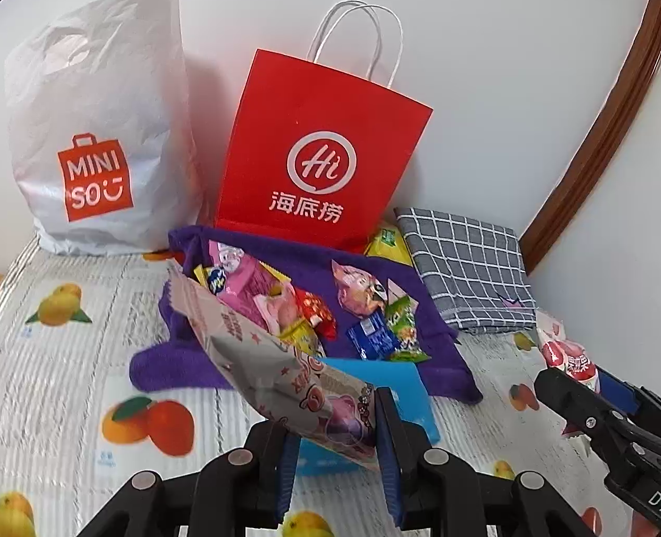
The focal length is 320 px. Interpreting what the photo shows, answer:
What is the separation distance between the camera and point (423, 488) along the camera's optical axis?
6.3 centimetres

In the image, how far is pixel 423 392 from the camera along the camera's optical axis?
0.881 feet

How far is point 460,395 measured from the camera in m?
0.350

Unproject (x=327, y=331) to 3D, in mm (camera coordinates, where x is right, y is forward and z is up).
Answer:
(-3, 352, -70)

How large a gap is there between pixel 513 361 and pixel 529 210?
38.4 cm

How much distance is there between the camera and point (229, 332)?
0.254ft

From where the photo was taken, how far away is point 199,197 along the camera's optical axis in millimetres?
396

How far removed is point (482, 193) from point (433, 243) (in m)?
0.181

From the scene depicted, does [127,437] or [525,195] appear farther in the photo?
[525,195]

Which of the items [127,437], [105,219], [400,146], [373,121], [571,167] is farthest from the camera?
[571,167]

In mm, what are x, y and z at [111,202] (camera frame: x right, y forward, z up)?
(-244, 296, 83)

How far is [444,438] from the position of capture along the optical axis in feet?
0.988

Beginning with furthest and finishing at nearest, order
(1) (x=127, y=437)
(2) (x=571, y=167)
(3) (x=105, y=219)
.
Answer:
(2) (x=571, y=167) → (3) (x=105, y=219) → (1) (x=127, y=437)

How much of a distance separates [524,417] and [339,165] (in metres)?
0.427

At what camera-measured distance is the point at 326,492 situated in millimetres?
218

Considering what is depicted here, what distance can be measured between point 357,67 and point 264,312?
0.361 metres

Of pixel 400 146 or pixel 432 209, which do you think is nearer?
pixel 400 146

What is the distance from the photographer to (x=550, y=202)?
0.628m

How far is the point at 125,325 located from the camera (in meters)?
0.277

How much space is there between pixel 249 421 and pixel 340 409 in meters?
0.192

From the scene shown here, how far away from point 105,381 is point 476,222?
0.656 meters

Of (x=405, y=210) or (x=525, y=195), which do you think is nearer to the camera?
(x=405, y=210)

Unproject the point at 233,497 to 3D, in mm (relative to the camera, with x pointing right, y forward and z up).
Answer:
(-23, 56, -50)
